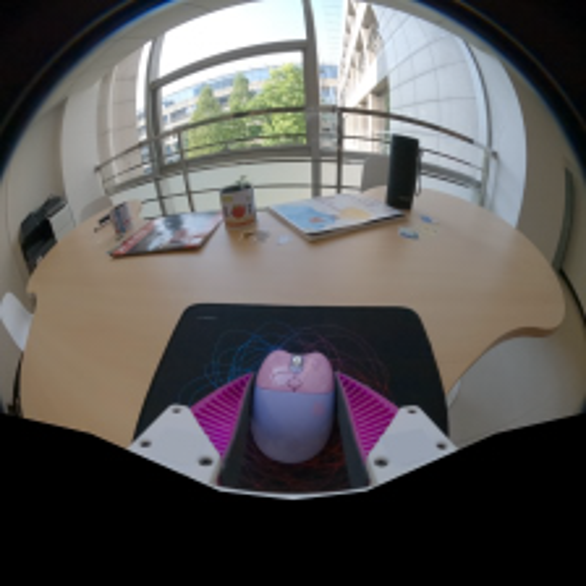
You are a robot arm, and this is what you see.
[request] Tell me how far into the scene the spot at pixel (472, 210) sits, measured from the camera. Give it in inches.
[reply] ~25.1 in
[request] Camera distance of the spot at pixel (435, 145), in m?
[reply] ~1.217 m
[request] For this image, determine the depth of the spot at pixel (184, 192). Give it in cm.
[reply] ~181.2 cm
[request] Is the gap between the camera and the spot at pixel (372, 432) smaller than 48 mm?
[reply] No
